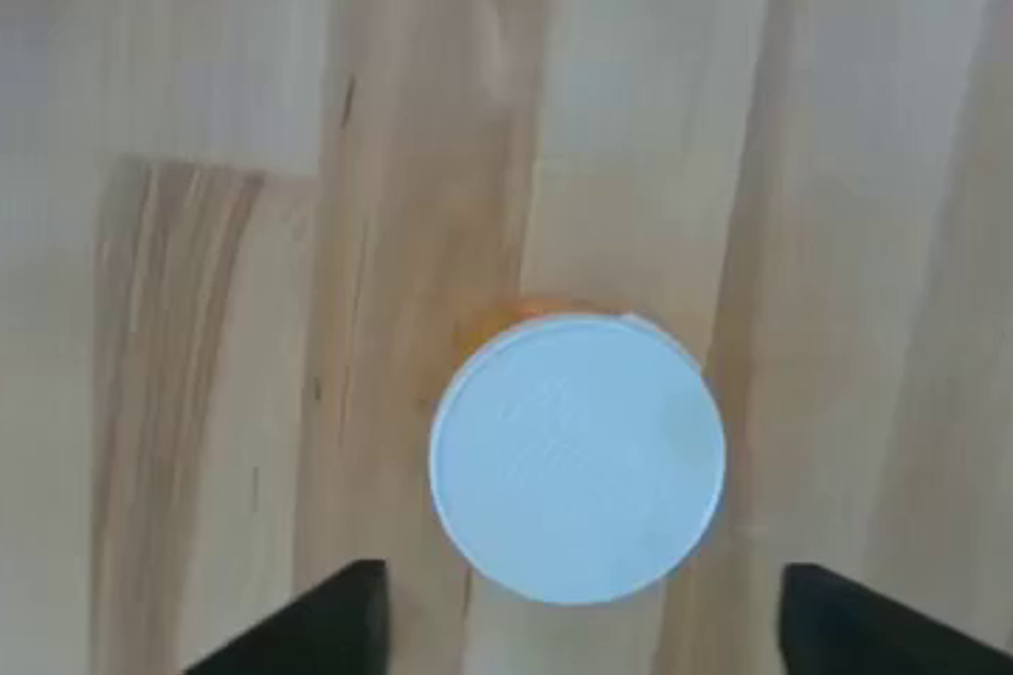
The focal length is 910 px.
How wide must the gripper open to fit around the white cap near column 575, row 437?
[A] 2 cm [B] 4 cm
B
